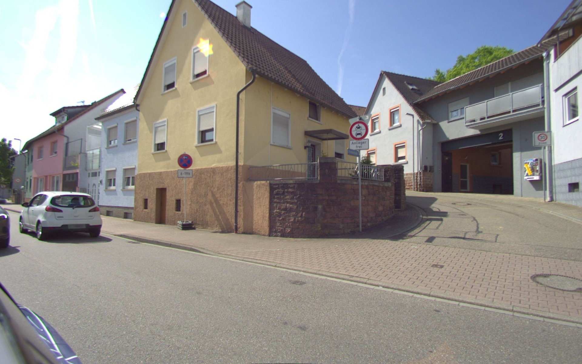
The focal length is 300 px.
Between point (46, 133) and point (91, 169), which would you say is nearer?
point (91, 169)

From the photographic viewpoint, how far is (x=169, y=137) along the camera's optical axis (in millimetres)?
13690

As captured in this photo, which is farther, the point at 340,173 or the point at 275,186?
the point at 275,186

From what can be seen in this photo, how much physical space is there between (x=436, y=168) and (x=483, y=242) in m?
14.7

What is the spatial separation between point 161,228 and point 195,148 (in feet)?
12.3

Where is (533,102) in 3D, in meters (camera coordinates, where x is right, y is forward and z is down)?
(11.55, 14.15, -3.58)

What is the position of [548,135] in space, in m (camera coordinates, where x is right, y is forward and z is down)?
(11.46, 13.24, -1.93)

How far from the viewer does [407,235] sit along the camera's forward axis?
332 inches

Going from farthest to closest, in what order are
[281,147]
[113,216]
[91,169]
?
[91,169], [281,147], [113,216]

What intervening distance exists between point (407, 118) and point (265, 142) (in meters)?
14.5

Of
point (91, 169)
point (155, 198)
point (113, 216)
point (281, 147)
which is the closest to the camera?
point (113, 216)

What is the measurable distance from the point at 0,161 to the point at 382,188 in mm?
52479

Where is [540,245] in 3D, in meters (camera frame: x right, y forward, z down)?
(5.62, 6.69, 1.38)

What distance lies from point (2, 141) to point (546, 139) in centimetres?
5801

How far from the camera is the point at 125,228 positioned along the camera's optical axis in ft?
43.3

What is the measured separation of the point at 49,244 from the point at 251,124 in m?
7.05

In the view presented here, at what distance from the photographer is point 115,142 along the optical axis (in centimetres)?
1898

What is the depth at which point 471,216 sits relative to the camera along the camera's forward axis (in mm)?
10328

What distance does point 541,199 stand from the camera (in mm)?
14149

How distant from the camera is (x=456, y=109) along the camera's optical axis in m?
19.3

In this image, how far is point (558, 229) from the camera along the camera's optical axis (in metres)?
8.10

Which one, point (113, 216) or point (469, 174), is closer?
point (113, 216)

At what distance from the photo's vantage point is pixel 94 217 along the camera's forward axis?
901cm
